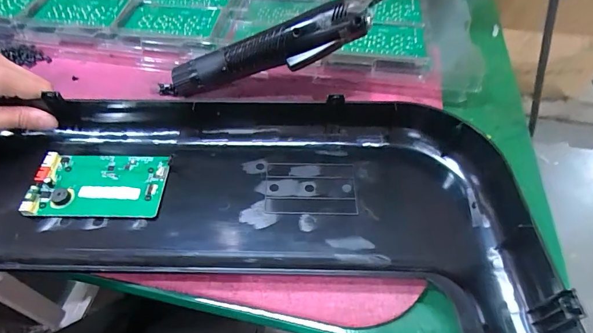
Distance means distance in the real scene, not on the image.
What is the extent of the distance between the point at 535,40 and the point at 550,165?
0.41 meters

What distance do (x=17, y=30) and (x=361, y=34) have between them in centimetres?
39.3

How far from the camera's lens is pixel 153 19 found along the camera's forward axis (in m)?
0.42

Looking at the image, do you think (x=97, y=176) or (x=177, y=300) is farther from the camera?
(x=97, y=176)

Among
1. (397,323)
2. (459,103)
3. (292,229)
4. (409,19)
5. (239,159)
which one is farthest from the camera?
(409,19)

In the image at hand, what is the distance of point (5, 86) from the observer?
0.29 metres

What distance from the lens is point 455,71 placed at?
37.7cm

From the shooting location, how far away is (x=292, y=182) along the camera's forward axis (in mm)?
313

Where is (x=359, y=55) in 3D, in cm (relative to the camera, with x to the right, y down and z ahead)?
(6.5, -11.5, 37.9)

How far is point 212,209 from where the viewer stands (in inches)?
11.66

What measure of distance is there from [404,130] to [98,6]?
385 mm

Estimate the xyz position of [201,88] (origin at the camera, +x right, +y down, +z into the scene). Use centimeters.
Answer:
(-9.8, -8.0, 37.0)

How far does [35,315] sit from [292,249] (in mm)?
774

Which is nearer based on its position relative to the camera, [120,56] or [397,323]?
[397,323]

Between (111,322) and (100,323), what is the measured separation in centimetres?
1.3

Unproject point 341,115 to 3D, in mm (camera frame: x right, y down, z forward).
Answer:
(40, -45, 324)

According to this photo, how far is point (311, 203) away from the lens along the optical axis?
30.1 centimetres

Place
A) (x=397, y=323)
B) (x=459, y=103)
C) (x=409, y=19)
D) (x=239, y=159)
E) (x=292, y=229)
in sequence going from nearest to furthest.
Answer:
(x=397, y=323), (x=292, y=229), (x=239, y=159), (x=459, y=103), (x=409, y=19)

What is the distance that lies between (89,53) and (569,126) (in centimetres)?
158.3

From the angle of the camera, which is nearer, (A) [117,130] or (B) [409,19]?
(A) [117,130]

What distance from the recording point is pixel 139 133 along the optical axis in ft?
1.07

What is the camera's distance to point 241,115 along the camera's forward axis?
0.32 m

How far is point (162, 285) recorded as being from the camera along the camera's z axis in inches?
10.37
